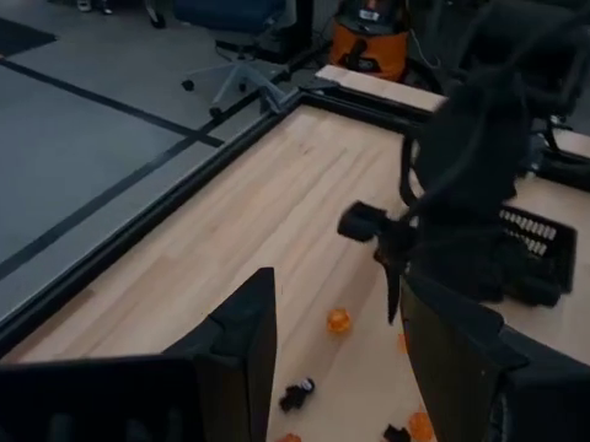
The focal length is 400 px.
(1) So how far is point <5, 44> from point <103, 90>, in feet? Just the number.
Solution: 3.6
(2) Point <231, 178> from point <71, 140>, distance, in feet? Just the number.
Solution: 6.4
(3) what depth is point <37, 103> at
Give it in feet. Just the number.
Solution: 8.0
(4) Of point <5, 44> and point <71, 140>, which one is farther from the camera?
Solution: point <5, 44>
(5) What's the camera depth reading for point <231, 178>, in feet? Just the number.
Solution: 2.0
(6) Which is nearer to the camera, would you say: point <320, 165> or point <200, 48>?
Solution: point <320, 165>
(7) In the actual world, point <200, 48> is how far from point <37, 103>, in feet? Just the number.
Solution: 4.1
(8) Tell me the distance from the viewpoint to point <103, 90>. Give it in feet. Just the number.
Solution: 8.6
